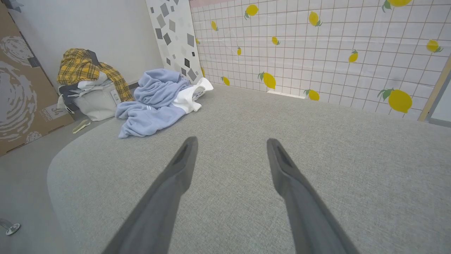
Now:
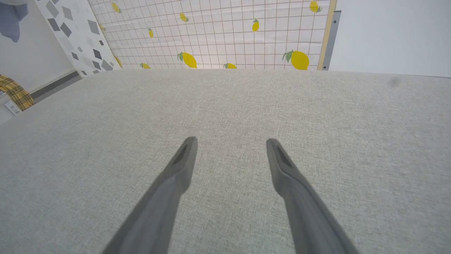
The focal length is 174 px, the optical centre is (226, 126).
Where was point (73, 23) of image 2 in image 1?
[174, 34]
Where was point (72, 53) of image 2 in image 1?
[167, 59]
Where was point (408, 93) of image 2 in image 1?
out of view
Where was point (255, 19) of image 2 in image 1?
[354, 51]
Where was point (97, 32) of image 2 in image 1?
[192, 45]
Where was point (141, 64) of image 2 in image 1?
[222, 77]
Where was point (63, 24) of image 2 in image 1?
[166, 34]
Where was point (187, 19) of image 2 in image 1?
[278, 43]
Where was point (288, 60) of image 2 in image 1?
[384, 97]
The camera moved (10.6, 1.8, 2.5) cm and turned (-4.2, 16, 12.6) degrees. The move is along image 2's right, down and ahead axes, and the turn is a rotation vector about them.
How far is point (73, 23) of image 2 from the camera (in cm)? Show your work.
In image 1: (174, 34)
Lens distortion: too large to triangulate
Depth ≈ 106.2 cm
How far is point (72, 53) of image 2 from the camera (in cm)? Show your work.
In image 1: (167, 59)
Lens distortion: too large to triangulate
Depth ≈ 125.4 cm
